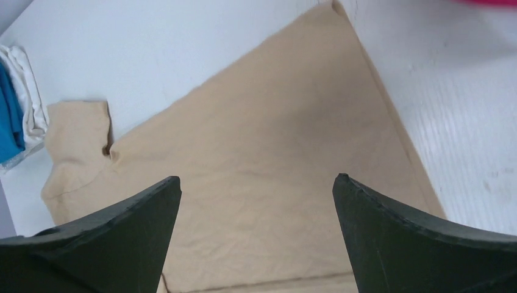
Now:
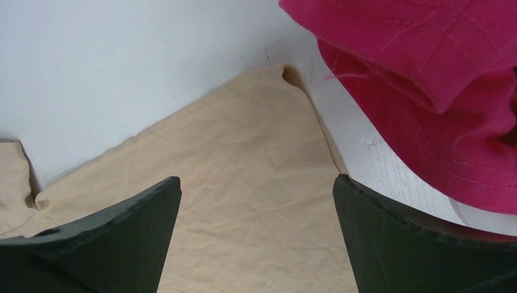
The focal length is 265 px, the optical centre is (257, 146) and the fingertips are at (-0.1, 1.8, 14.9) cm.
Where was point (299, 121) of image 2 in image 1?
[345, 53]
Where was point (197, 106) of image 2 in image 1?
[257, 51]
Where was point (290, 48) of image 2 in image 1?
out of view
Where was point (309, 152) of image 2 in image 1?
[355, 80]
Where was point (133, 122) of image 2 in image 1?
[200, 73]
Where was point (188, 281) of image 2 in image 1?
[230, 229]
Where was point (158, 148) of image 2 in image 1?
[219, 94]
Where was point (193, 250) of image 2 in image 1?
[238, 194]
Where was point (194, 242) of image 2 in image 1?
[240, 184]
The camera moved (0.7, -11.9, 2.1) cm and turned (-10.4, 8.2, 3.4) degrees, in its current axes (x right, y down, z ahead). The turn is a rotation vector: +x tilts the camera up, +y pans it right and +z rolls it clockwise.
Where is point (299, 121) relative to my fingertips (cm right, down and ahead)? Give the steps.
In image 1: (345, 53)
Lens distortion: small
Corrected for the turn = (345, 53) rotated by (10.4, -8.2, -3.4) degrees = (303, -5)
Disparity in y = -5 − 121 = -126 px
Pixels from centre = -5 − 146 = -151 px
Depth = (focal length × move down − pixels from centre × move ahead) ÷ disparity = (265 × (-11.9) − (-151) × 2.1) ÷ (-126) = (-3153.5 − (-317.1)) ÷ (-126) = -2836.4 ÷ (-126) = 22.5 cm
Right of the camera = (x − centre x) × depth ÷ focal length = (299 − 257) × 22.5 ÷ 265 = 3.6 cm
Down from the camera = (y − centre y) × depth ÷ focal length = (121 − 146) × 22.5 ÷ 265 = -2.1 cm
Offset = (right, down, depth) − fingertips = (3.6, -2.1, 22.5) − (-0.1, 1.8, 14.9) = (3.7, -3.9, 7.6) cm
Between the fingers? no
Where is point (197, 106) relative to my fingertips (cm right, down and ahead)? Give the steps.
In image 1: (257, 51)
Lens distortion: small
Corrected for the turn = (257, 51) rotated by (10.4, -8.2, -3.4) degrees = (209, -8)
Disparity in y = -8 − 106 = -114 px
Pixels from centre = -8 − 146 = -154 px
Depth = (focal length × move down − pixels from centre × move ahead) ÷ disparity = (265 × (-11.9) − (-154) × 2.1) ÷ (-114) = (-3153.5 − (-323.4)) ÷ (-114) = -2830.1 ÷ (-114) = 24.8 cm
Right of the camera = (x − centre x) × depth ÷ focal length = (197 − 257) × 24.8 ÷ 265 = -5.6 cm
Down from the camera = (y − centre y) × depth ÷ focal length = (106 − 146) × 24.8 ÷ 265 = -3.7 cm
Offset = (right, down, depth) − fingertips = (-5.6, -3.7, 24.8) − (-0.1, 1.8, 14.9) = (-5.5, -5.5, 9.9) cm
Between the fingers? no
